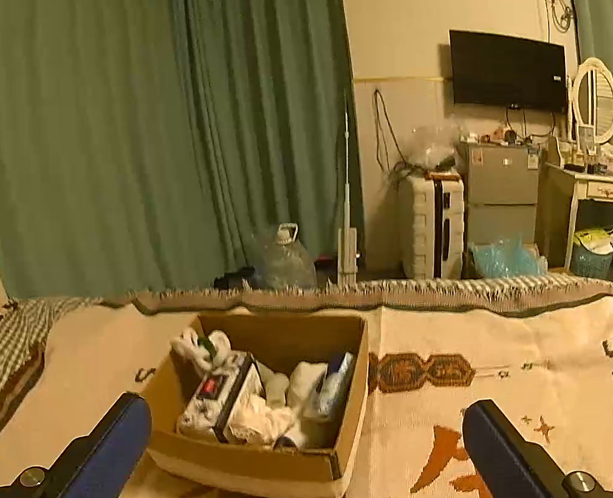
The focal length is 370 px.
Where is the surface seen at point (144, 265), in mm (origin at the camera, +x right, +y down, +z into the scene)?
(-715, 61, 1547)

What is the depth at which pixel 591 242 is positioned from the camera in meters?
1.648

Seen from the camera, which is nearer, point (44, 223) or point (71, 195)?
point (44, 223)

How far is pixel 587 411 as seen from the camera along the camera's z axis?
1.105 feet

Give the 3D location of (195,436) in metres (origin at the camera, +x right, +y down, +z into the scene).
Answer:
(-0.113, 0.186, 0.332)

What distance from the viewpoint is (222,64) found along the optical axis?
6.710ft

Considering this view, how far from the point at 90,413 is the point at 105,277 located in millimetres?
964

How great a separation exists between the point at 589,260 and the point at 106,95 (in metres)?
2.453

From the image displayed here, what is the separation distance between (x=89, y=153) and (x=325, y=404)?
1302 millimetres

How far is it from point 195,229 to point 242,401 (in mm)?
1797

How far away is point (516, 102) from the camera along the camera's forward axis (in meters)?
1.785

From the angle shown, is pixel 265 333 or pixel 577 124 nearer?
pixel 265 333

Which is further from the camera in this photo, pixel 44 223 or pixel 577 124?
pixel 577 124

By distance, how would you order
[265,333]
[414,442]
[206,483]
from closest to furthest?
[206,483]
[414,442]
[265,333]

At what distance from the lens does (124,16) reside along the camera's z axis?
4.361 feet

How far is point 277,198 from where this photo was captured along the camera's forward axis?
231.0 centimetres

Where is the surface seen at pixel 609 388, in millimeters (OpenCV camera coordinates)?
(398, 169, 345)

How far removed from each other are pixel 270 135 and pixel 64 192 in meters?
1.335

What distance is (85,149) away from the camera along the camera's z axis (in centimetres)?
118.2

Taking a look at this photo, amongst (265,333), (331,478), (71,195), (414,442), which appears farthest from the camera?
(71,195)

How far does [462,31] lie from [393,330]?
6.249 ft

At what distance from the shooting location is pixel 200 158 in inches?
85.62

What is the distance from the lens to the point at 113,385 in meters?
0.504
